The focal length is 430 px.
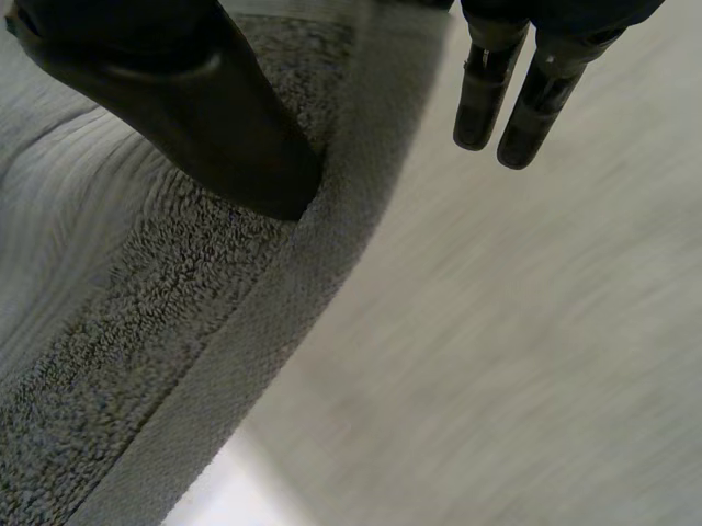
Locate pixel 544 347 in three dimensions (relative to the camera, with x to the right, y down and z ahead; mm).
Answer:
(244, 109, 531)

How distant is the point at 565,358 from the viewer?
52.7 cm

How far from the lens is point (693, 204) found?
0.503 m

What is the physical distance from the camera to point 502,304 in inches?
21.28

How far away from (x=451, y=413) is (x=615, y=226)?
30.7 cm

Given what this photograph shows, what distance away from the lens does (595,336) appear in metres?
0.522

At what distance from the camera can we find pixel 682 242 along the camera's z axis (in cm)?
50.5

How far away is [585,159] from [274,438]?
0.539 meters

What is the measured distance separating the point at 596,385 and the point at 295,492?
410mm

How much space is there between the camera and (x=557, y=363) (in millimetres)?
528

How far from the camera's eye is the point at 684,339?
1.655ft

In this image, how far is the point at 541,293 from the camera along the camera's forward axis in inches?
21.03

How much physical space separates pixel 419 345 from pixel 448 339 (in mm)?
37

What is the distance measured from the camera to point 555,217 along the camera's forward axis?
53.3cm

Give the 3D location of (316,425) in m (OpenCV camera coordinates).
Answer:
(-0.041, 0.222, 0.577)

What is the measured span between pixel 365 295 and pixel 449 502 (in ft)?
0.933

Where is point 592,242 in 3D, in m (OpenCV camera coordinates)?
(0.300, -0.020, 0.525)

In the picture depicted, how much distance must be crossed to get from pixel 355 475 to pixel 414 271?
0.917 feet
